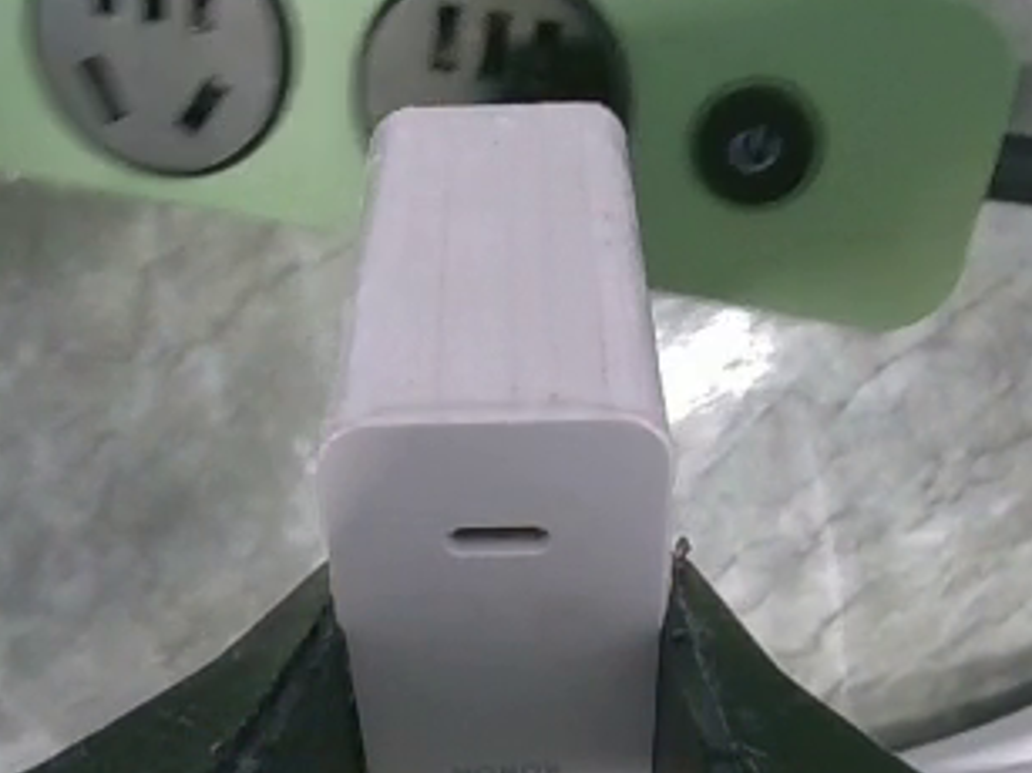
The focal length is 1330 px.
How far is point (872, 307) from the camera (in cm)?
18.0
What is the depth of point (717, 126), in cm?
17.1
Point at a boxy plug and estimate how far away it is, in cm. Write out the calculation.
Location: (499, 435)
Opposite edges: (321, 468), (670, 468)
Apparent span = 670 - 321 = 349 px
Real span ≈ 2.8 cm
Depth = focal length · real span / apparent span = 1330 · 2.8 / 349 = 10.7 cm
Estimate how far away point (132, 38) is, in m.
0.174
